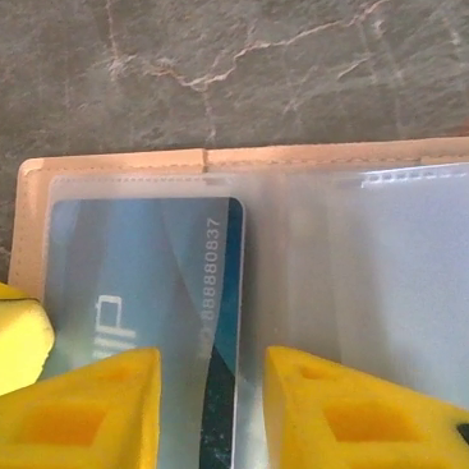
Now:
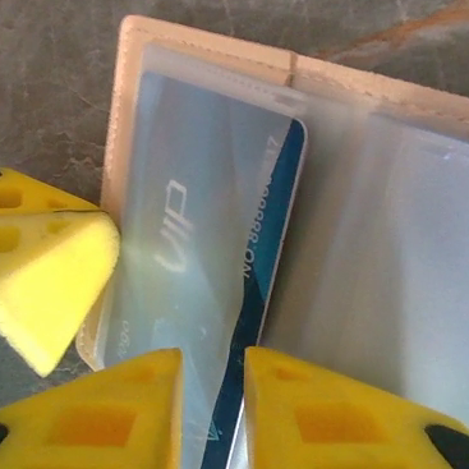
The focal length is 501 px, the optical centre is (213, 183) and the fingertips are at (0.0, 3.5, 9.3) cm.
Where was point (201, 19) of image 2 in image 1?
[176, 114]
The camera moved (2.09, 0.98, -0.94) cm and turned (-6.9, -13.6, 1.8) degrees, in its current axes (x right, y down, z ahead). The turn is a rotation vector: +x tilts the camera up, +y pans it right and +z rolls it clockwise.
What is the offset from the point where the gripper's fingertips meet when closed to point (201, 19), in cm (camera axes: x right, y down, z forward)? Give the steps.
In image 1: (176, 114)
Lens distortion: small
Without the rotation = (176, 114) rotated by (6.9, 13.6, -1.8) degrees = (293, 49)
Shift in x = 293 - 201 = 92 px
Pixels from centre = 293 - 213 = 80 px
Depth = (focal length * move right - pixels from centre * move ahead) / shift = (501 * 2.09 - 80 * (-0.94)) / 92 = (1047.09 - (-75.2)) / 92 = 1122.29 / 92 = 12.2 cm
Right of the camera = (x - centre x) * depth / focal length = (201 - 213) * 12.2 / 501 = -0.3 cm
Down from the camera = (y - centre y) * depth / focal length = (19 - 183) * 12.2 / 501 = -4.0 cm
Offset = (right, down, depth) - fingertips = (-0.3, -4.0, 12.2) - (0.0, 3.5, 9.3) = (-0.3, -7.5, 2.9) cm
Between the fingers? no
